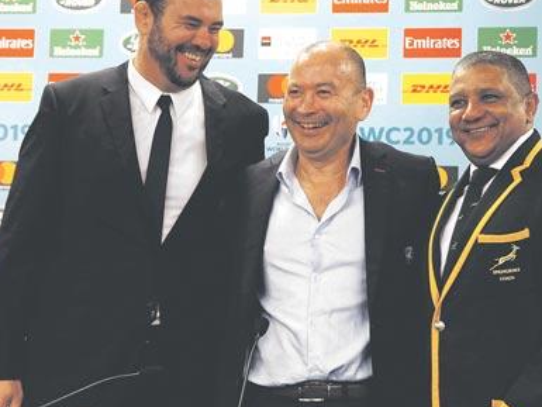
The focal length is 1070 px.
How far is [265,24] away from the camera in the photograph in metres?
5.42

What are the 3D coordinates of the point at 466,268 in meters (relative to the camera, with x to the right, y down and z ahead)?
(0.53, 0.17, 2.86)

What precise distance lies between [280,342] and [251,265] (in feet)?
0.79

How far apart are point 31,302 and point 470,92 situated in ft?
4.74

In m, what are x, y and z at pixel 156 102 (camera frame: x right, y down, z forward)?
(-0.35, -0.32, 3.35)

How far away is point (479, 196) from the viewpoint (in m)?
3.02

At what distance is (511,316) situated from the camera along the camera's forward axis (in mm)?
2785

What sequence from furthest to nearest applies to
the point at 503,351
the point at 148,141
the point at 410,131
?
the point at 410,131 > the point at 148,141 > the point at 503,351

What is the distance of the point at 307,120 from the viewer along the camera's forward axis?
318 cm

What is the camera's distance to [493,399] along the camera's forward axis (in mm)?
2779

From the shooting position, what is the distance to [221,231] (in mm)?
3303

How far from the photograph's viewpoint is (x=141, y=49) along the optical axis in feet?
11.3

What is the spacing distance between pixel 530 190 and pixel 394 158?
0.52 meters

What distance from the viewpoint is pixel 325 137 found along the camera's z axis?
3.17 metres

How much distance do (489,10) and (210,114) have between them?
7.44ft

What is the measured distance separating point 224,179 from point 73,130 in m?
0.48

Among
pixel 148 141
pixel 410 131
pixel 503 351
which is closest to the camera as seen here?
pixel 503 351

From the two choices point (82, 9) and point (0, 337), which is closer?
point (0, 337)

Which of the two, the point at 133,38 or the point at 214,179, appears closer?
the point at 214,179

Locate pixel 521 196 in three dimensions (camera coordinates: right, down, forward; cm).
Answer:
(68, -2, 287)

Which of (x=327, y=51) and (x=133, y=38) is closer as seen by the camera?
(x=327, y=51)

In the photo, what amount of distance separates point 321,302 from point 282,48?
259 cm

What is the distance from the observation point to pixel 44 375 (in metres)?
3.20
